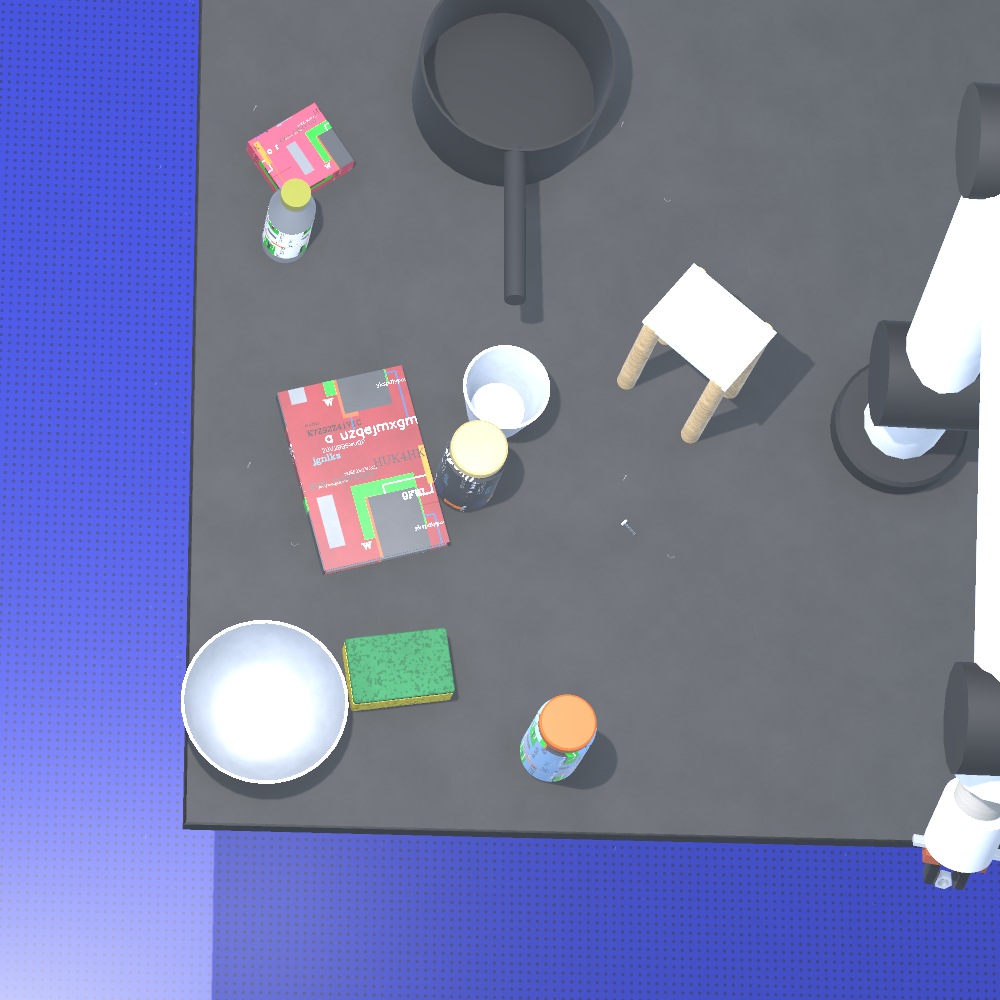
1. Need depth of the bottle located at (289,222) from the camera. Measure in meters. Answer in a sentence.
The distance from the camera to the bottle located at (289,222) comes out to 4.47 m.
2. Need depth of the book located at (362,470) from the camera. Measure in meters. Answer in a sentence.
The distance from the camera to the book located at (362,470) comes out to 4.50 m.
3. Need depth of the box located at (300,151) from the camera. Measure in meters. Answer in a sentence.
The distance from the camera to the box located at (300,151) comes out to 4.58 m.
4. Need depth of the jar located at (558,738) from the camera. Measure in meters. Answer in a sentence.
The distance from the camera to the jar located at (558,738) comes out to 4.33 m.
5. Need depth of pixel (496,570) from the camera. Measure in meters. Answer in a sentence.
The distance from the camera to pixel (496,570) comes out to 4.51 m.
6. Need depth of pixel (315,305) from the camera. Measure in meters. Answer in a sentence.
The distance from the camera to pixel (315,305) comes out to 4.57 m.
7. In the actual world, the bottle located at (289,222) is how far from the jar located at (558,738) in meters? Answer in a sentence.
The real-world distance between the bottle located at (289,222) and the jar located at (558,738) is approximately 0.59 m.
